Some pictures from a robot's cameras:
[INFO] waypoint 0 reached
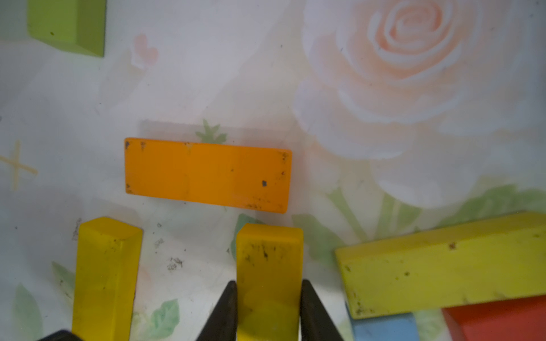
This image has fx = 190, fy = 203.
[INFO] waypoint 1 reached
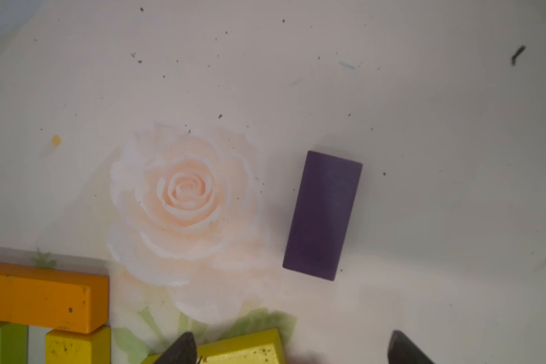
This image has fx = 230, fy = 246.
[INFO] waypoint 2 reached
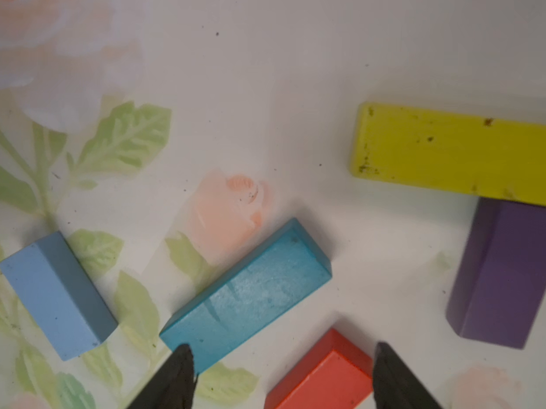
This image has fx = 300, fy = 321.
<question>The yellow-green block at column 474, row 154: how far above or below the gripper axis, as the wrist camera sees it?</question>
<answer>According to the wrist camera, the yellow-green block at column 474, row 154 sits relative to the claw's center line at 4.5 cm up.</answer>
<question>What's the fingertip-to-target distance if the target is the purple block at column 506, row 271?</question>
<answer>The separation between the fingertips and the purple block at column 506, row 271 measures 10.1 cm.</answer>
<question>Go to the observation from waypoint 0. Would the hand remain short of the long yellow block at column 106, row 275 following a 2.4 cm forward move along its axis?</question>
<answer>no</answer>
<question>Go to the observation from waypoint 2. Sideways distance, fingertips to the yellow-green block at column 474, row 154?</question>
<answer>The lateral move that lines the hand up with the yellow-green block at column 474, row 154 is 7.6 cm to the right.</answer>
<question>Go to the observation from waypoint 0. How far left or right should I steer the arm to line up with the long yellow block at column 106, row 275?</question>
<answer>The left/right gap between the gripper fingers and the long yellow block at column 106, row 275 measures 9.5 cm to the left.</answer>
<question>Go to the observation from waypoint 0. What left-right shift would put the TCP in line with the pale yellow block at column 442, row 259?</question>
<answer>The left/right displacement of the pale yellow block at column 442, row 259 relative to the tool tip is 7.7 cm to the right.</answer>
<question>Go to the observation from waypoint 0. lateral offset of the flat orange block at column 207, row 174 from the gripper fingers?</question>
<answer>With respect to the gripper tips, the lateral displacement of the flat orange block at column 207, row 174 is 3.1 cm to the left.</answer>
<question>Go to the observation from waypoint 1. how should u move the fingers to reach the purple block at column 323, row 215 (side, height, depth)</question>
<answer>The arm brings its fingertips to the purple block at column 323, row 215 by translating the gripper 1.6 cm to the right, 2.7 cm up and 4.8 cm forward.</answer>
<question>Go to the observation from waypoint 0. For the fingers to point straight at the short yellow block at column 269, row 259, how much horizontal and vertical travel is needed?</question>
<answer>The in-plane displacement between the gripper axis and the short yellow block at column 269, row 259 amounts to 0.0 cm to the left and 2.1 cm up.</answer>
